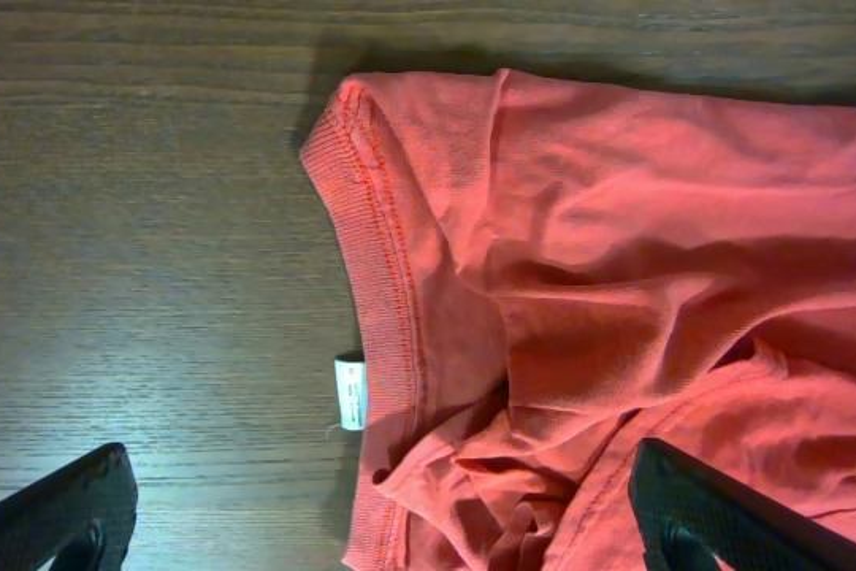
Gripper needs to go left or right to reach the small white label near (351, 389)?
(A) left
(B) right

A

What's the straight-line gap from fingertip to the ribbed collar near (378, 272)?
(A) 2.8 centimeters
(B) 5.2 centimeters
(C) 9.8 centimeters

C

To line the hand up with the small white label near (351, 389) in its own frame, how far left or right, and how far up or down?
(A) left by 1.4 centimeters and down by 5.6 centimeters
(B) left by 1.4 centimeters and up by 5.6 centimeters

A

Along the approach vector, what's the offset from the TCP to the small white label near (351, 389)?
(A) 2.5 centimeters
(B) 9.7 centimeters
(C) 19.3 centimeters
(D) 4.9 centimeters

B

